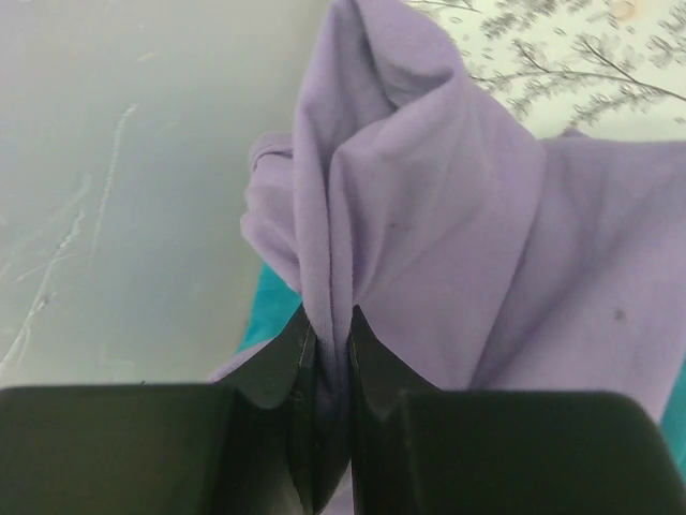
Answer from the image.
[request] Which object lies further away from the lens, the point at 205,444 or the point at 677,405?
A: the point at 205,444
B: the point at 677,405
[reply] B
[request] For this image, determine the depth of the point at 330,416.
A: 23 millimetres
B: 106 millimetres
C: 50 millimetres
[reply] B
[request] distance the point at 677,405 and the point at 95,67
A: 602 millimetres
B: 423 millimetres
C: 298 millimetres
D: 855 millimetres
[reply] C
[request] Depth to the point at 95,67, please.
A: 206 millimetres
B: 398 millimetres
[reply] A
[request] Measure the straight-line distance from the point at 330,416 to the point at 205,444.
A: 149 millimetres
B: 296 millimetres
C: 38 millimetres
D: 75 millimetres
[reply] D
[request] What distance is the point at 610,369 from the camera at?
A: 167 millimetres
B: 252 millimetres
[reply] A
